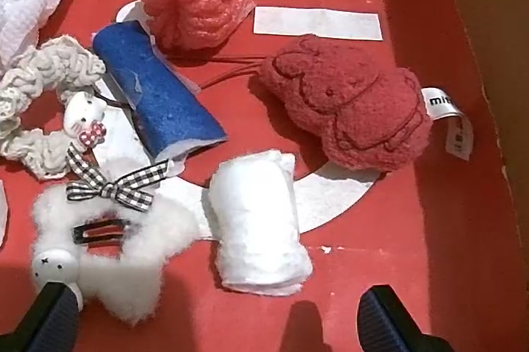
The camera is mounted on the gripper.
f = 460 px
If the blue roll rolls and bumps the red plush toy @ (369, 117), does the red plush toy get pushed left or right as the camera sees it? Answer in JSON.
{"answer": "right"}
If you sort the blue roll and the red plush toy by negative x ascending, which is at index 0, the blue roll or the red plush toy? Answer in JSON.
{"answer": "the red plush toy"}
